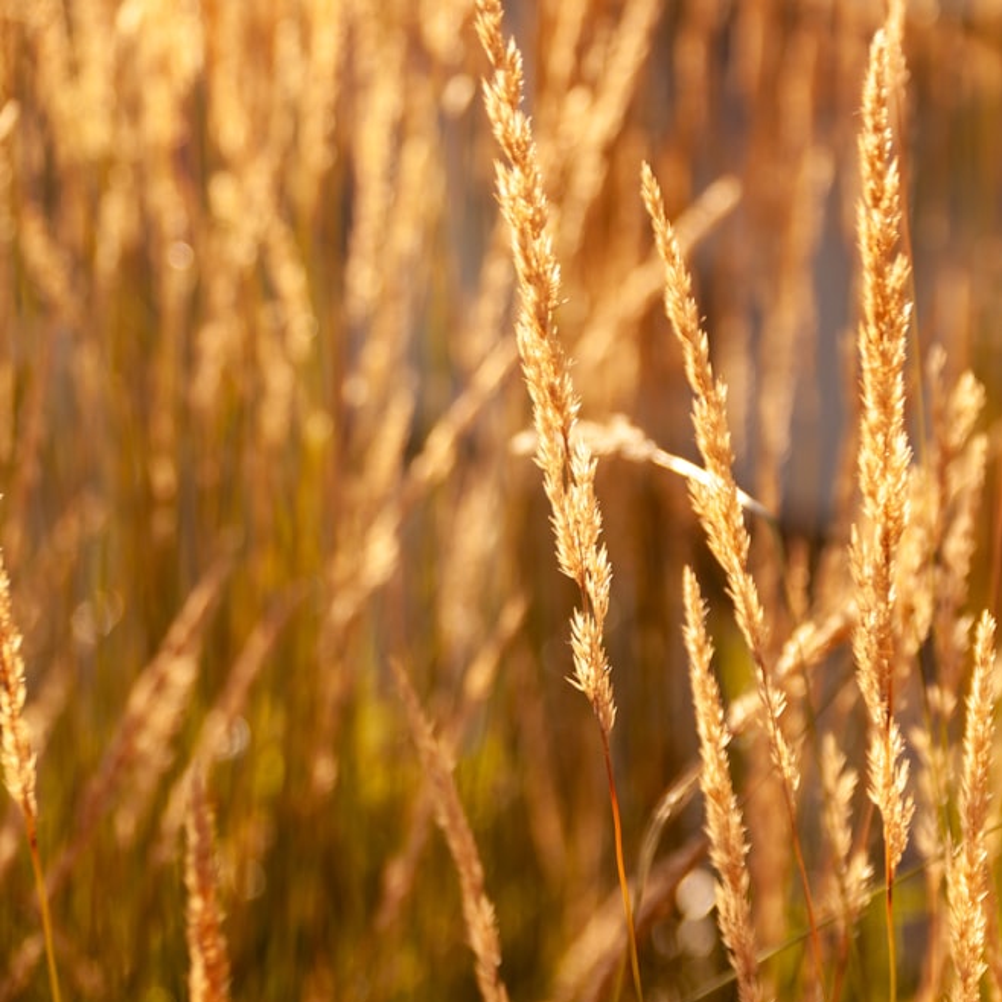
### What's the camera's distance to the golden brown grass spike seen at (727, 513)? Answer in a sentence.
From where the picture was taken, the golden brown grass spike seen at (727, 513) is about 59.9 centimetres away.

### What is the depth value of point (888, 328)? Answer in a sentence.
Point (888, 328) lies at roughly 59.8 centimetres from the camera.

### How far apart are point (888, 328) and the golden brown grass spike seen at (727, 513) in real space, point to point? Answer in a sentence.
From point (888, 328) to the golden brown grass spike seen at (727, 513) it is 6.5 centimetres.

